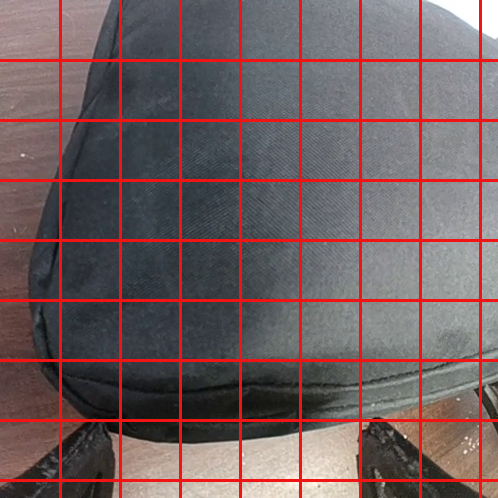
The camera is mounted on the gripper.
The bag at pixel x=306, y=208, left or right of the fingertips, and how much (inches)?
Right by 0.7 inches
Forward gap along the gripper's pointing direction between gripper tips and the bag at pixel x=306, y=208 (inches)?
0.8 inches
